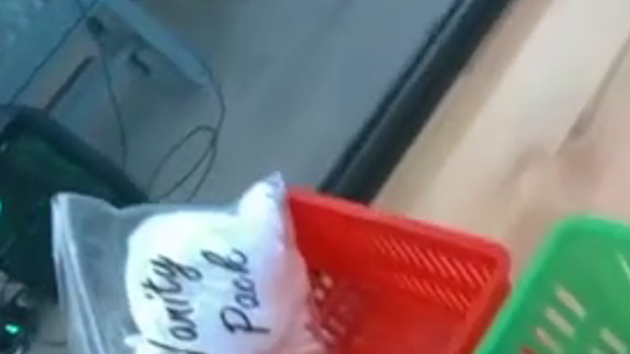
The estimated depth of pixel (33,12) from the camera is 3.2 m.
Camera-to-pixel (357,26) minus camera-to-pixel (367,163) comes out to 2.3 m.
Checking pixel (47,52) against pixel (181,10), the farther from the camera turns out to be pixel (181,10).
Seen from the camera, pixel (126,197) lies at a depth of 3.0 m.
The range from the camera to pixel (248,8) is 3.4 m.
